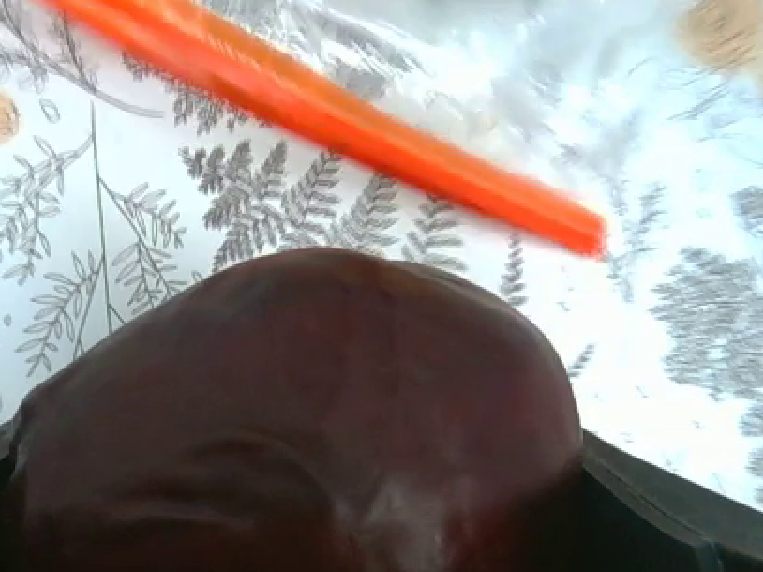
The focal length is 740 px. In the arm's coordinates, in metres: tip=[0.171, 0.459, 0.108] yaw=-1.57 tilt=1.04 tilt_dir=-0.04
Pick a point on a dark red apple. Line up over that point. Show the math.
Dark red apple: pixel (291, 505)
Going straight down, the gripper lands at: (291, 410)
Offset right in the image ≈ -0.003 m
Offset up in the image ≈ -0.013 m
Image right, in the arm's axes = (cos(yaw), sin(yaw)) = (cos(-1.57), sin(-1.57)) = (0.001, -1.000)
Image up, in the arm's axes = (-sin(yaw), cos(yaw)) = (1.000, 0.001)
Move = offset right × image right + offset up × image up = -0.003 × (0.001, -1.000) + (-0.013) × (1.000, 0.001) = (-0.013, 0.003) m
Goal = tip + move = (0.171, 0.459) + (-0.013, 0.003) = (0.158, 0.462) m
Length of the move = √((-0.013)² + 0.003²) = 0.013 m
Lined up to begin with (within 0.02 m)? 0.013 < 0.02, so yes
